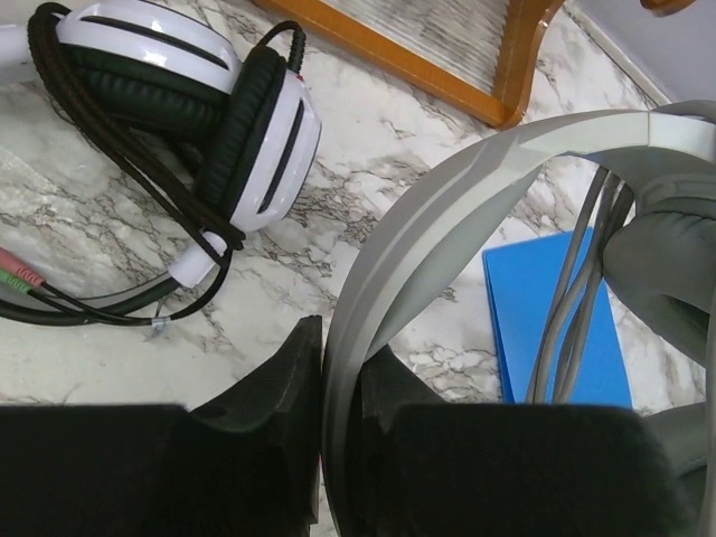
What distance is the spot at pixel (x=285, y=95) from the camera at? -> ~220 millimetres
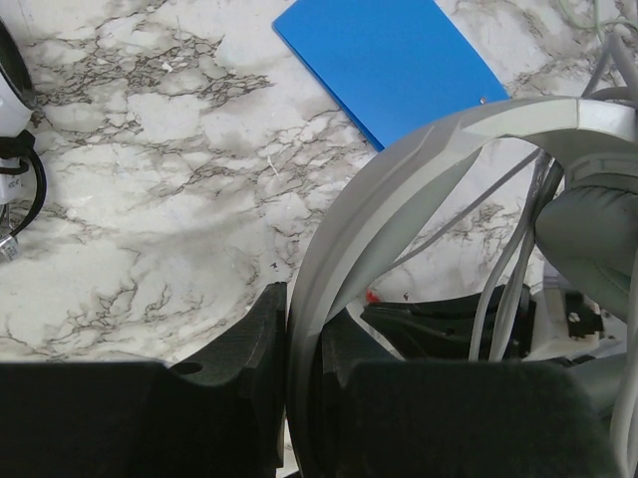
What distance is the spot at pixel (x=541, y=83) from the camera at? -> ~489 millimetres
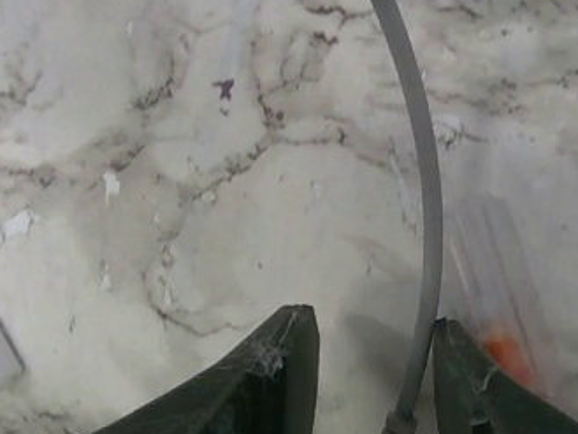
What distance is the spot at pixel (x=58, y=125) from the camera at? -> ~218 millimetres
